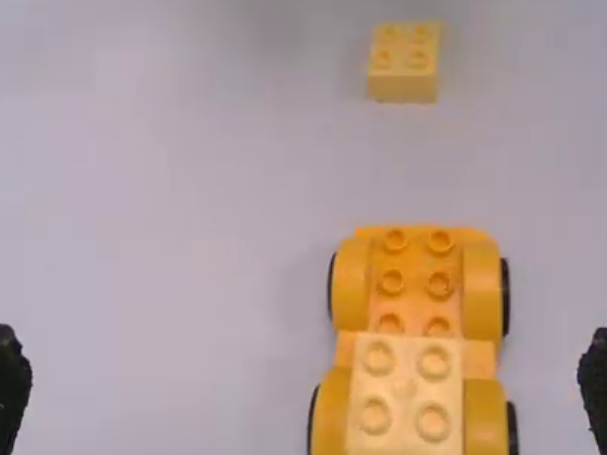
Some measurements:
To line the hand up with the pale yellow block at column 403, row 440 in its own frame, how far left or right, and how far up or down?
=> The alignment correction needed for the pale yellow block at column 403, row 440 in the end effector's frame is 28 millimetres to the right and 66 millimetres down.
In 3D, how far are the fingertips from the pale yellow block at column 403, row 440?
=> The fingertips are 80 millimetres from the pale yellow block at column 403, row 440.
